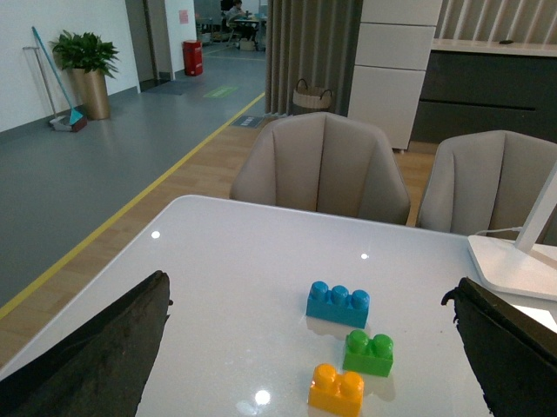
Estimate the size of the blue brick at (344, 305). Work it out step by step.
True size ≈ 9.2 cm
Edge pixels: (308, 298), (368, 310)
Size in the image = √((368 - 308)² + (310 - 298)²) = 61 px
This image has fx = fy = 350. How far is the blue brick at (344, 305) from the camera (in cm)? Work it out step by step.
Depth = focal length · true size / size in the image = 350 · 9.2 / 61 = 52.8 cm
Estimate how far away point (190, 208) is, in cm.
87.1
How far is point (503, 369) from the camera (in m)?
0.079
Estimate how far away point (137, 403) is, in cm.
8.4
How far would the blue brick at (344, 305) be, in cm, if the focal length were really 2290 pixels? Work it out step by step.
Depth = focal length · true size / size in the image = 2290 · 9.2 / 61 = 345.4 cm
